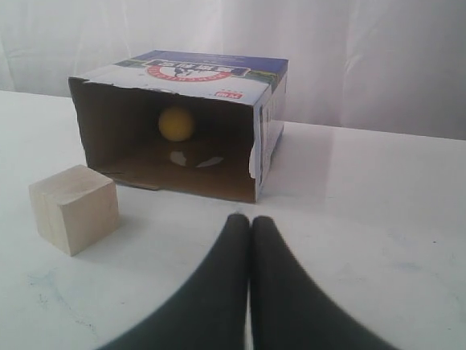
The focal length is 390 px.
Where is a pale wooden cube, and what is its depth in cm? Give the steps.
Position in the image: (75, 207)
Edges: (37, 226), (115, 192)
Apparent span = sqrt((115 - 37)^2 + (226 - 192)^2) = 85 px
Real span: about 8.9 cm
Distance = focal length * real span / apparent span = 390 * 8.9 / 85 = 40.8 cm
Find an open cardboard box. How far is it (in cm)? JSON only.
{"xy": [207, 72], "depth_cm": 55.9}
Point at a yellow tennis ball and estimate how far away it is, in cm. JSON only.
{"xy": [177, 123], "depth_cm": 65.5}
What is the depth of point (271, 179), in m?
0.555
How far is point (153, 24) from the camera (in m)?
0.840
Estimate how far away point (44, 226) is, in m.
0.420
